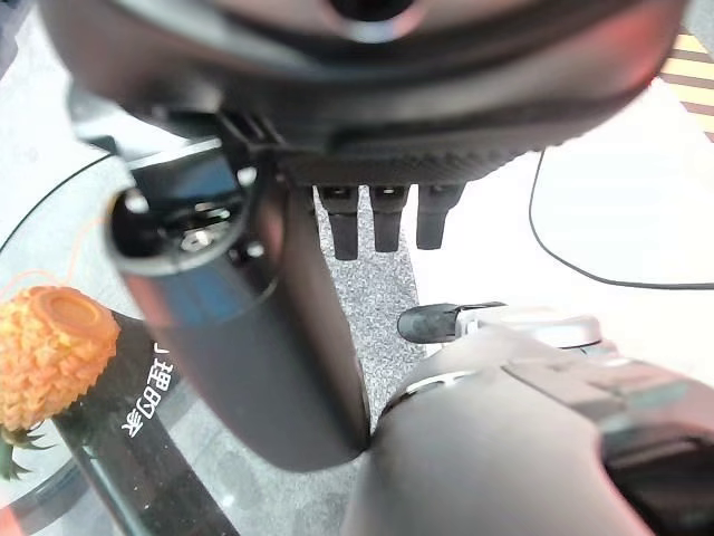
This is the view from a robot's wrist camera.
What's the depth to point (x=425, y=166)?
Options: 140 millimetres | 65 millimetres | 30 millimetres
65 millimetres

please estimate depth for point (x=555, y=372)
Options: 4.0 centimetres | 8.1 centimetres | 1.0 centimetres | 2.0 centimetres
8.1 centimetres

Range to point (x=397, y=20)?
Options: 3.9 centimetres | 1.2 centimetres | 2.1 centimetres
3.9 centimetres

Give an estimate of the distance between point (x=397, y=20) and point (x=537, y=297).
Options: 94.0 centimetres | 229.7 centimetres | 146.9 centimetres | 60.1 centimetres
60.1 centimetres

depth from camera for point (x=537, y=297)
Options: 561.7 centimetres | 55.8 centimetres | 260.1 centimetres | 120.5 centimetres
55.8 centimetres

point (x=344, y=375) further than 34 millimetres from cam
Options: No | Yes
Yes

